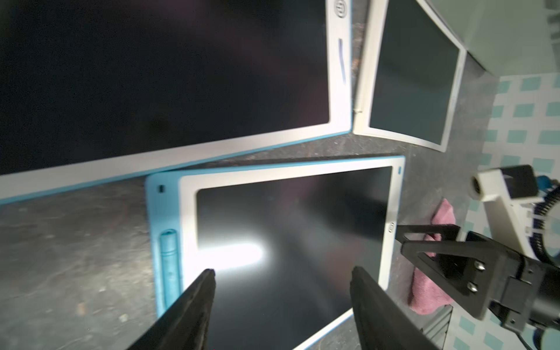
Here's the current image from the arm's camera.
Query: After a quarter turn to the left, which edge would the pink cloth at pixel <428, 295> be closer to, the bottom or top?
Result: top
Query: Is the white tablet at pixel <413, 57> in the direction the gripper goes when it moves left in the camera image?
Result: no
